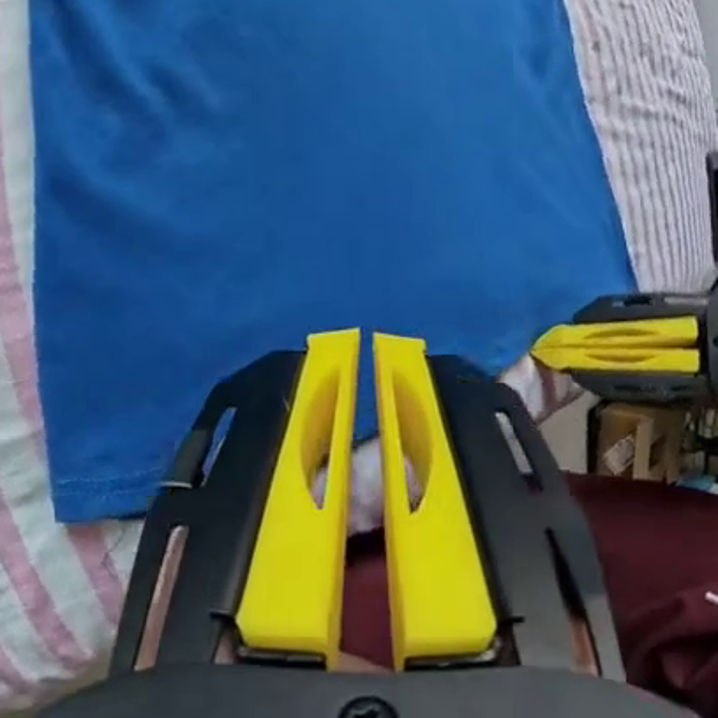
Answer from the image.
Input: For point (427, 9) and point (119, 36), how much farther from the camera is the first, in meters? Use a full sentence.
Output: Taking point (119, 36) as the reference, point (427, 9) is farther away by 0.125 m.
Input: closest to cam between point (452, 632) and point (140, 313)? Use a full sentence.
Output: When point (452, 632) and point (140, 313) are compared by distance to the camera, the closer is point (452, 632).
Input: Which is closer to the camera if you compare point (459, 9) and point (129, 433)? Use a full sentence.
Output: Looking at point (459, 9) and point (129, 433), the camera sits closer to point (129, 433).
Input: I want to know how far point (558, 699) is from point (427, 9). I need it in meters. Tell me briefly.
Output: The 3D distance between point (558, 699) and point (427, 9) comes to 0.426 m.
